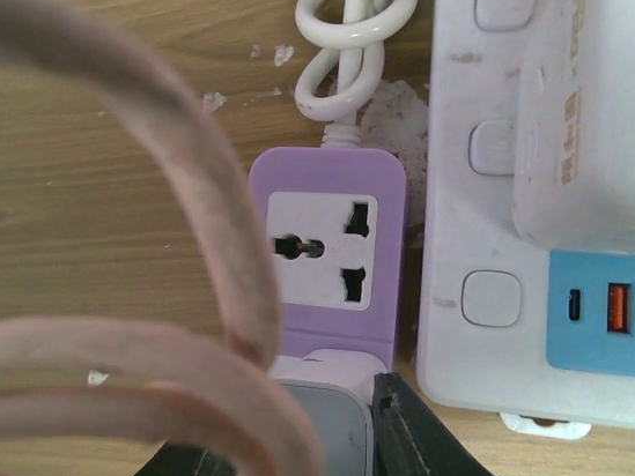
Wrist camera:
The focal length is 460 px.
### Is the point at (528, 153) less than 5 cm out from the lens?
nope

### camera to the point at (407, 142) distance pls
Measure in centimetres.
about 16.2 cm

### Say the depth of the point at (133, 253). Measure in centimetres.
about 18.4 cm

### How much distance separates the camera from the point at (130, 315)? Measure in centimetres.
about 18.2 cm

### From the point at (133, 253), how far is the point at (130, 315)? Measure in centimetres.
about 2.5 cm

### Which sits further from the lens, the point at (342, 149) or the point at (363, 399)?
the point at (342, 149)

